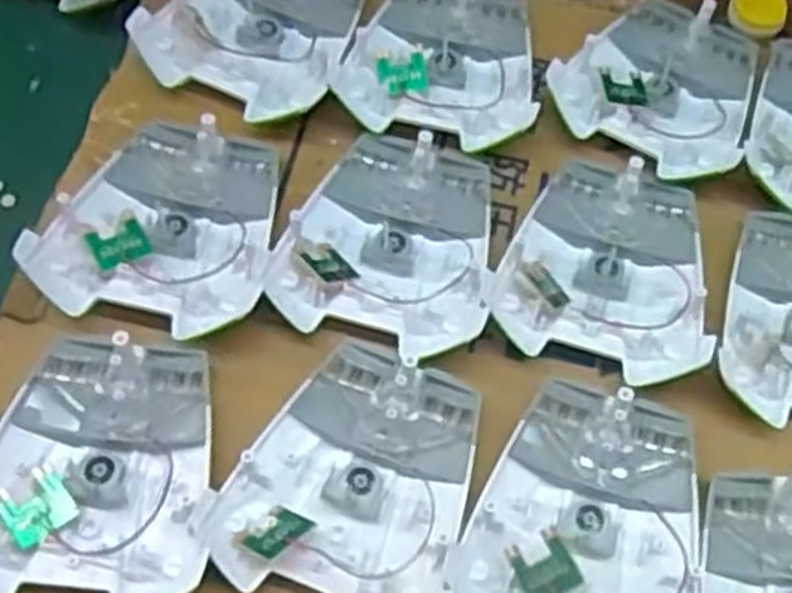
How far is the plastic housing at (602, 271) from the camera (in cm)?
44.8
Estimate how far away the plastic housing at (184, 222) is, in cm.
44.2
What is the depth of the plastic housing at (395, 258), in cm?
44.6
